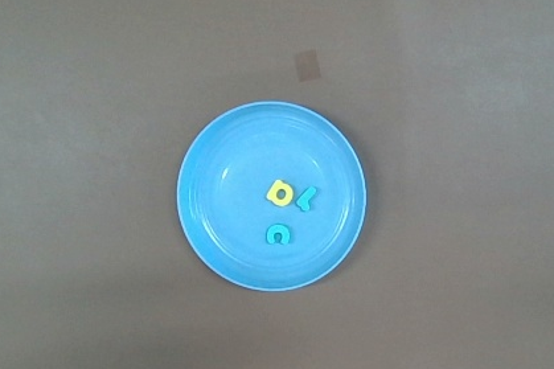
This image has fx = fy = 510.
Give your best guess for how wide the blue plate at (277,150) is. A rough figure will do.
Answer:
20 centimetres
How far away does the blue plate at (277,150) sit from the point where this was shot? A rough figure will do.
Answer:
55 centimetres
